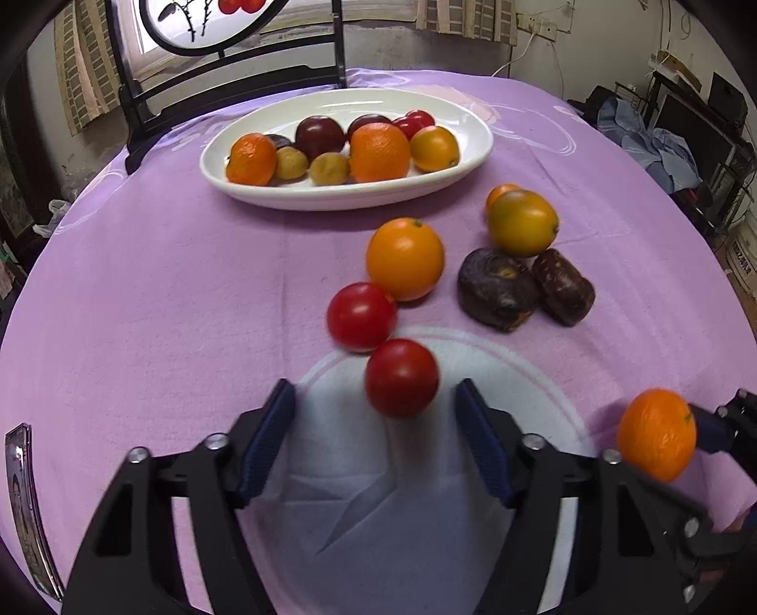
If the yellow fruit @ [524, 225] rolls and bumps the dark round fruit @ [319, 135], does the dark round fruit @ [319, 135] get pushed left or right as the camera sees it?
left
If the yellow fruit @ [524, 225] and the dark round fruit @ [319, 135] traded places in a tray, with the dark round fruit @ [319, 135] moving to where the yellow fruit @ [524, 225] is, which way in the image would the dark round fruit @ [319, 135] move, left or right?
right
